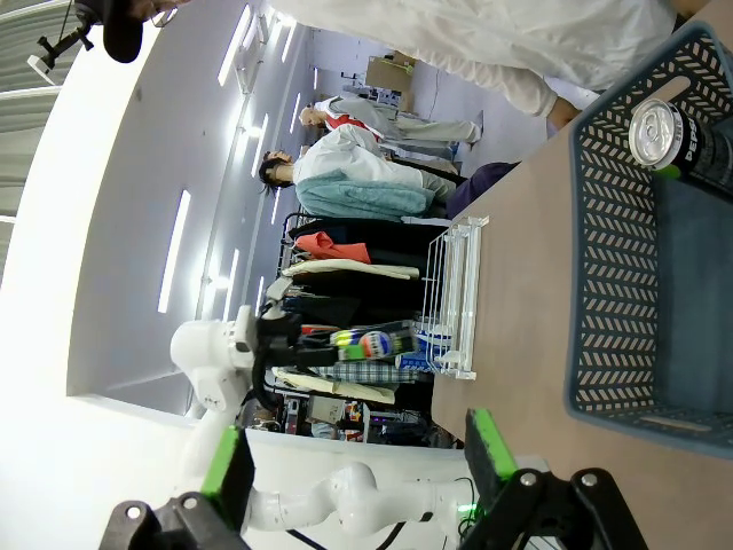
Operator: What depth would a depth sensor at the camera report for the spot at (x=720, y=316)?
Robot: 26.1 centimeters
